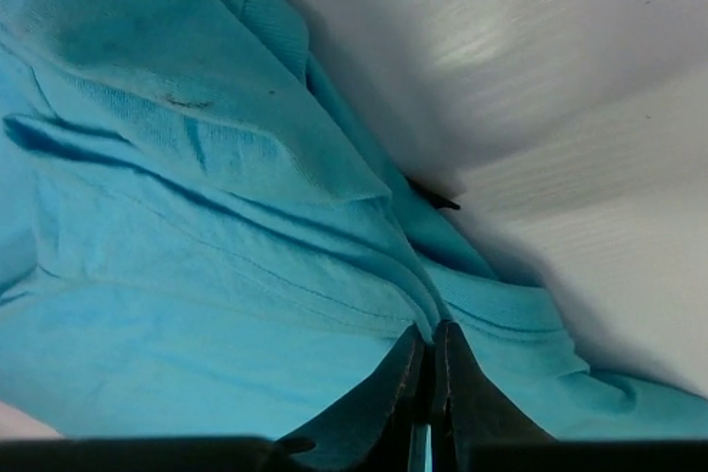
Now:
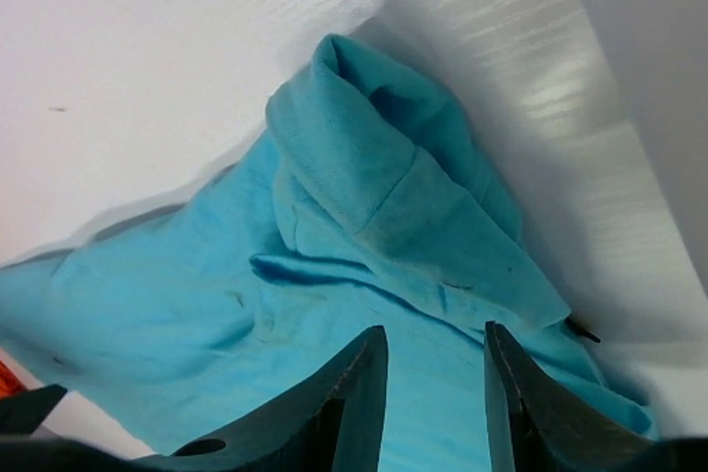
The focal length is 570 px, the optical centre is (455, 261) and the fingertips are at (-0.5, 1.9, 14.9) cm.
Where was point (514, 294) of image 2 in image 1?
[276, 121]
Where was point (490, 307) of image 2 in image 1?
[248, 138]
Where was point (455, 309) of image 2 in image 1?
[215, 160]
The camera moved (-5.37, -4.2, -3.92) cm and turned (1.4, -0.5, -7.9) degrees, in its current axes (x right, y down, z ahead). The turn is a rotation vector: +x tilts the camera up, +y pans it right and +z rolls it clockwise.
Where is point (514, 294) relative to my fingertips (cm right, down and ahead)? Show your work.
Same point in image 1: (276, 121)
Lens distortion: small
Without the rotation = (276, 121) rotated by (-1.4, 0.5, 7.9) degrees = (302, 113)
Disparity in x = 302 - 514 = -212 px
Pixels from centre = 302 - 455 = -153 px
Depth = (focal length * move right - pixels from centre * move ahead) / disparity = (570 * (-5.37) - (-153) * (-3.92)) / (-212) = (-3060.9 - 599.76) / (-212) = -3660.66 / (-212) = 17.3 cm
Right of the camera = (x - centre x) * depth / focal length = (514 - 455) * 17.3 / 570 = 1.8 cm
Down from the camera = (y - centre y) * depth / focal length = (294 - 261) * 17.3 / 570 = 1.0 cm
From the fingertips = (right, down, depth) - fingertips = (1.8, 1.0, 17.3) - (-0.5, 1.9, 14.9) = (2.3, -0.9, 2.4) cm
If I closed now, would that point be between the fingertips? no
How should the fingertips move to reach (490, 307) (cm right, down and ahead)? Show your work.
Same point in image 1: (248, 138)
Lens distortion: small
Without the rotation = (248, 138) rotated by (-1.4, 0.5, 7.9) degrees = (272, 126)
Disparity in x = 272 - 490 = -218 px
Pixels from centre = 272 - 455 = -183 px
Depth = (focal length * move right - pixels from centre * move ahead) / disparity = (570 * (-5.37) - (-183) * (-3.92)) / (-218) = (-3060.9 - 717.36) / (-218) = -3778.26 / (-218) = 17.3 cm
Right of the camera = (x - centre x) * depth / focal length = (490 - 455) * 17.3 / 570 = 1.1 cm
Down from the camera = (y - centre y) * depth / focal length = (307 - 261) * 17.3 / 570 = 1.4 cm
From the fingertips = (right, down, depth) - fingertips = (1.1, 1.4, 17.3) - (-0.5, 1.9, 14.9) = (1.6, -0.5, 2.4) cm
If I closed now, would that point be between the fingertips? no
